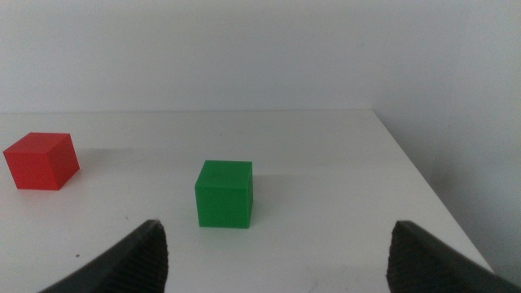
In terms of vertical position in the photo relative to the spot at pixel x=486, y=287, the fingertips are further up.
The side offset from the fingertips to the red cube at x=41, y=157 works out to 25.3 centimetres left.
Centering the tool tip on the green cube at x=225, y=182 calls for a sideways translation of 4.2 centimetres left.
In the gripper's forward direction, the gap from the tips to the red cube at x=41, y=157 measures 28.3 centimetres.
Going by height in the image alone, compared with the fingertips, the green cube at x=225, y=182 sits higher.
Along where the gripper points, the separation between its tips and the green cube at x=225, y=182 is 22.3 centimetres.
